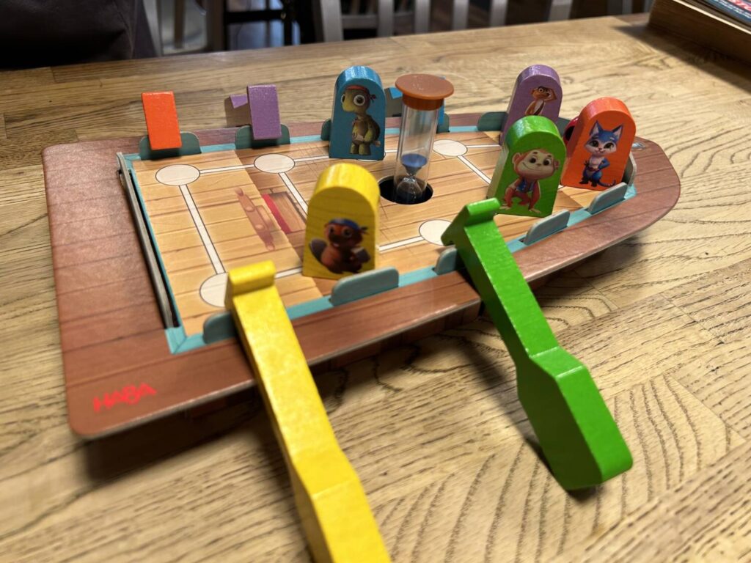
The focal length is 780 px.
- The red-orange wooden block at (599, 146) or the green wooden token at (540, 361), farther from camera?
- the red-orange wooden block
- Would the yellow wooden token at (342, 223) go between two walls 0.01 m apart? Write 1 for yes and 0 for no.
- 0
- What gripper opening do I need for the red-orange wooden block at (599, 146)?
- Around 0.030 m across.
- distance from camera to the orange hourglass cap at (424, 91)?
- It's roughly 0.341 m from the lens.
- depth of the yellow wooden token at (342, 223)
- Approximately 0.308 m.
- If you measured the orange hourglass cap at (424, 91) with a tape, what would you get along its longest side?
- Best guess, 0.025 m.
